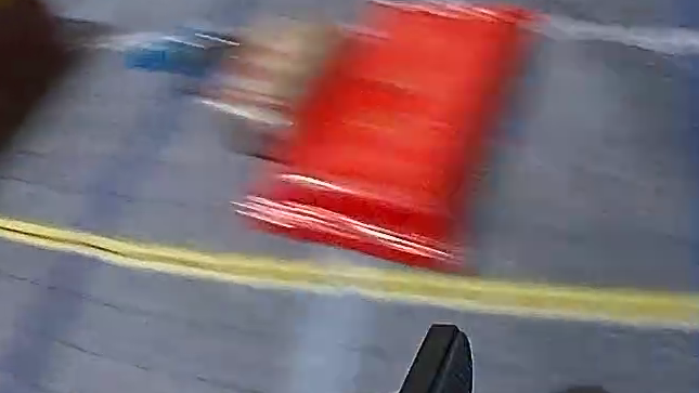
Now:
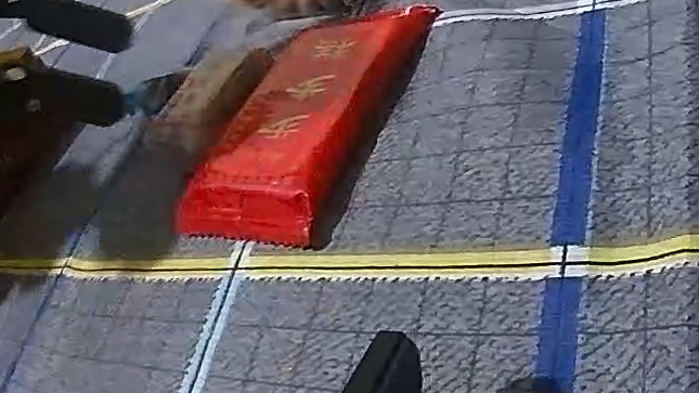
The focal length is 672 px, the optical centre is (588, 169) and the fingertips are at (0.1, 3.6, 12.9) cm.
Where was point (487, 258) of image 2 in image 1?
[652, 303]
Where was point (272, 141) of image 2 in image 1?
[383, 140]
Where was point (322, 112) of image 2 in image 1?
[433, 114]
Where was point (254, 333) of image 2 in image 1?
[383, 362]
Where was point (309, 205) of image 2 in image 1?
[442, 221]
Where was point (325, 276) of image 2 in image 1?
[473, 306]
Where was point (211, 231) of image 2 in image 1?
[307, 233]
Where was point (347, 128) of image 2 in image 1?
[471, 138]
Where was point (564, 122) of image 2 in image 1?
[694, 167]
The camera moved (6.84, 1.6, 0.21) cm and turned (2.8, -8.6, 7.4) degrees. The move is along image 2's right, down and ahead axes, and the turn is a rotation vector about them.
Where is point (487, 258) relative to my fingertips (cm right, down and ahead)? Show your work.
Match in image 1: (652, 303)
Lens distortion: small
Corrected for the turn = (652, 303) rotated by (-2.8, 8.6, -7.4) degrees = (777, 325)
Disparity in x = 777 - 487 = 290 px
Pixels from centre = 777 - 588 = 189 px
Depth = (focal length * move right - pixels from centre * move ahead) / disparity = (672 * 6.84 - 189 * 0.21) / 290 = (4596.48 - 39.69) / 290 = 4556.79 / 290 = 15.7 cm
Right of the camera = (x - centre x) * depth / focal length = (487 - 588) * 15.7 / 672 = -2.4 cm
Down from the camera = (y - centre y) * depth / focal length = (258 - 169) * 15.7 / 672 = 2.1 cm
From the fingertips = (right, down, depth) - fingertips = (-2.4, 2.1, 15.7) - (0.1, 3.6, 12.9) = (-2.5, -1.5, 2.8) cm
Would closing now pinch that exact spot? no
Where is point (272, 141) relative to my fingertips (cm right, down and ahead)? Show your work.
Match in image 1: (383, 140)
Lens distortion: too large to triangulate
Depth by eye: about 19.5 cm
Right of the camera: about -10.0 cm
Down from the camera: about -0.9 cm
From the fingertips = (right, down, depth) - fingertips = (-10.0, -0.9, 19.5) - (0.1, 3.6, 12.9) = (-10.1, -4.5, 6.6) cm
Would closing now pinch that exact spot? no
